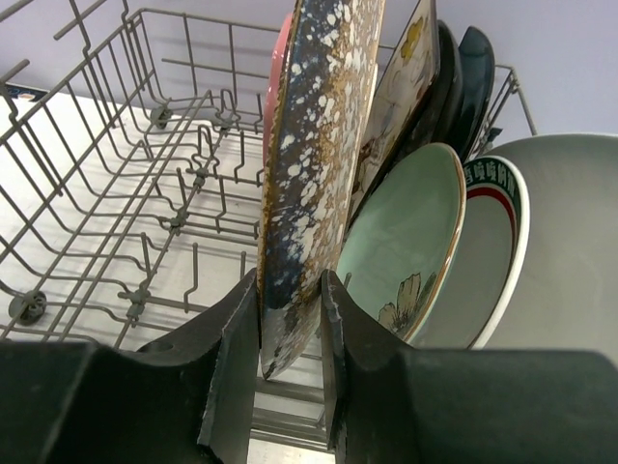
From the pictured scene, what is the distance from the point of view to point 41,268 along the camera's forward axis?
394 millimetres

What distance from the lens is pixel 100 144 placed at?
53.3 centimetres

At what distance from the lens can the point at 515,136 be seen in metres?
0.535

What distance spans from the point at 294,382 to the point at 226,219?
20.6cm

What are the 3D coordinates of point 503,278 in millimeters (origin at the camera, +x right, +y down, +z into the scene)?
(110, 23, 214)

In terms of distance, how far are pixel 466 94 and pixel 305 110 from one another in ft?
0.846

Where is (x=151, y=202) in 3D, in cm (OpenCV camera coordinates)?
(-19.8, -4.4, 47.1)

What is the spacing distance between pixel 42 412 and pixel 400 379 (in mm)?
31

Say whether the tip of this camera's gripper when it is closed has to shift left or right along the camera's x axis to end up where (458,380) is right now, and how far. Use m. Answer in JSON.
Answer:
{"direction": "right", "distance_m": 0.019}

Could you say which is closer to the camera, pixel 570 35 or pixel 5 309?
pixel 5 309

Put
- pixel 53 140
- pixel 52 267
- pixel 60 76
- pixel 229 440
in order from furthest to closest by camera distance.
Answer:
1. pixel 60 76
2. pixel 53 140
3. pixel 52 267
4. pixel 229 440

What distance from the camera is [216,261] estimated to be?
43.3 centimetres

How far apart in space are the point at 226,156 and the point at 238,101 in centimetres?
10.4

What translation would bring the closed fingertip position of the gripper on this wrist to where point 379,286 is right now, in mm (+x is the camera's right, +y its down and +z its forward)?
(62, 22, 152)

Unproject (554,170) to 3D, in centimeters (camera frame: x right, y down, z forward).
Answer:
(15.8, -4.3, 24.1)

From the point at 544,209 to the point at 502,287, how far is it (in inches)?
3.21

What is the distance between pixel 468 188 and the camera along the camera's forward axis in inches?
12.38

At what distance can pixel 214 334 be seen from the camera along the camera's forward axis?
8.3cm

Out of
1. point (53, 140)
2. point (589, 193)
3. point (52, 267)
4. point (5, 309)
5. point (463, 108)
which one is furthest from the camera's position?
point (53, 140)

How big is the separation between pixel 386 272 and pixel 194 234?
0.795ft

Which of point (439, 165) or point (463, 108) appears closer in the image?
point (439, 165)

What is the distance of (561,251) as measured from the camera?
0.231m

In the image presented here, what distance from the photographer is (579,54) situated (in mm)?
443

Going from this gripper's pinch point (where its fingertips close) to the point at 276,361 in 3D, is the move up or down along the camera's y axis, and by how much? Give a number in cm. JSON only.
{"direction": "down", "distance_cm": 3.2}

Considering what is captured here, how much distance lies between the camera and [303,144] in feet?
0.354

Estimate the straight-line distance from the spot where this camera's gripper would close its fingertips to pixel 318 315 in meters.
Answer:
0.020

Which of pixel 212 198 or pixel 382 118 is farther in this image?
pixel 212 198
